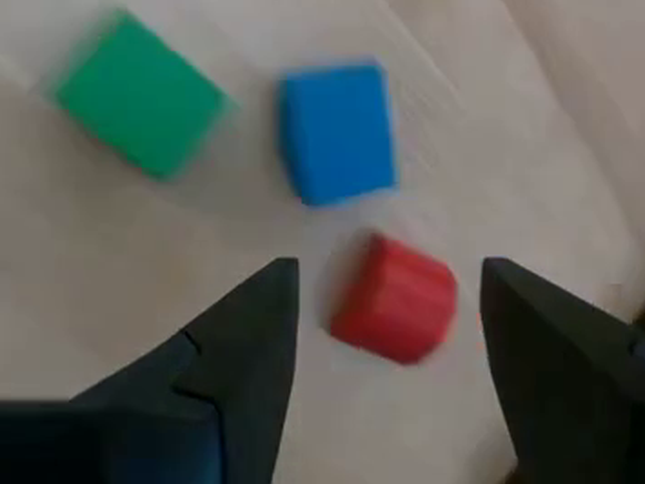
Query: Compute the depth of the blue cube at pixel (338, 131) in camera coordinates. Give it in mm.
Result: The camera is separated from the blue cube at pixel (338, 131) by 172 mm.
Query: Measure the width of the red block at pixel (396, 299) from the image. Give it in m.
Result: The estimated width of the red block at pixel (396, 299) is 0.036 m.
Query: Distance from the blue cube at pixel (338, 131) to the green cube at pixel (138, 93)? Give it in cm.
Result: The real-world distance between the green cube at pixel (138, 93) and the blue cube at pixel (338, 131) is approximately 5.6 cm.
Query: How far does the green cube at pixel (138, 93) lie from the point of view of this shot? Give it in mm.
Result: The green cube at pixel (138, 93) has a depth from the camera of 154 mm.
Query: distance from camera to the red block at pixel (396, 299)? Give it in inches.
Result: In camera coordinates, the red block at pixel (396, 299) has a depth of 7.3 in.
